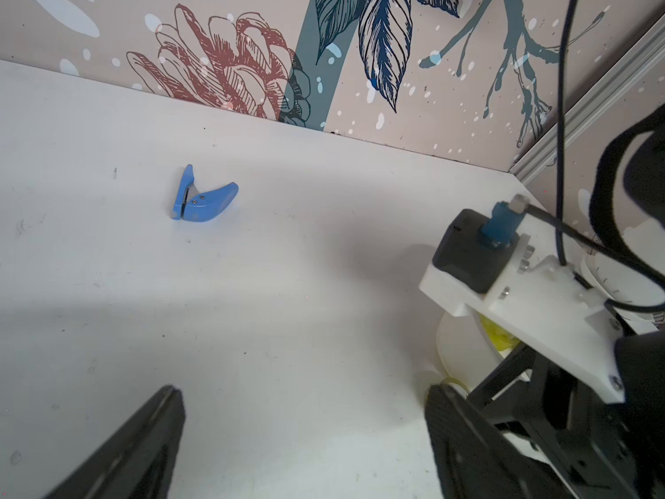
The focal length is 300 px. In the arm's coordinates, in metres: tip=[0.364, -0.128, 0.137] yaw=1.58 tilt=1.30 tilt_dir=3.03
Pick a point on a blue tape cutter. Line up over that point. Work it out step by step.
Blue tape cutter: pixel (202, 198)
Going straight down, the gripper lands at: (227, 471)
Gap right in the picture ≈ -0.062 m
Gap up in the picture ≈ 0.180 m
Picture right, in the arm's axes = (cos(yaw), sin(yaw)) = (cos(1.58), sin(1.58)) = (-0.009, 1.000)
Picture up, in the arm's axes = (-sin(yaw), cos(yaw)) = (-1.000, -0.009)
Move = gap right × picture right + gap up × picture up = -0.062 × (-0.009, 1.000) + 0.180 × (-1.000, -0.009) = (-0.179, -0.064) m
Goal = tip + move = (0.364, -0.128) + (-0.179, -0.064) = (0.185, -0.192) m
Length of the move = √((-0.179)² + (-0.064)²) = 0.190 m
Lined up before moving (within 0.02 m)? 0.190 ≥ 0.02, so no
